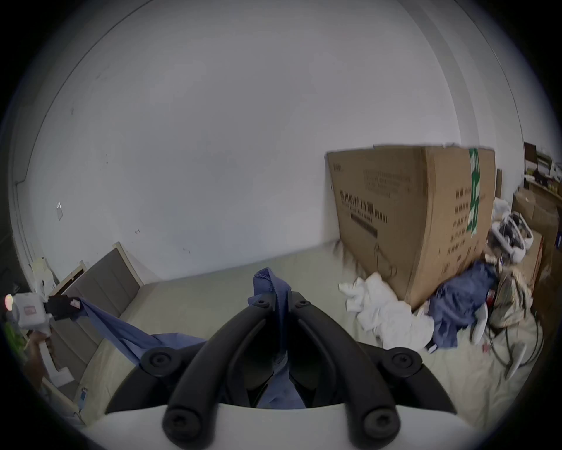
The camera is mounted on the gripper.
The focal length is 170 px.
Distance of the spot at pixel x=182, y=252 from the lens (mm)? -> 923 millimeters.
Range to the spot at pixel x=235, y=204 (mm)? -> 847 millimeters.
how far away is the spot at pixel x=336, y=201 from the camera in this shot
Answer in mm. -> 860 millimeters.
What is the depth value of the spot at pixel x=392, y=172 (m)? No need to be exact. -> 0.34 meters.
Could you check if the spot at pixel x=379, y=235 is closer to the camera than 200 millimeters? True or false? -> False.
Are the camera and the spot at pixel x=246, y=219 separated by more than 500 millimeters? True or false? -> True.
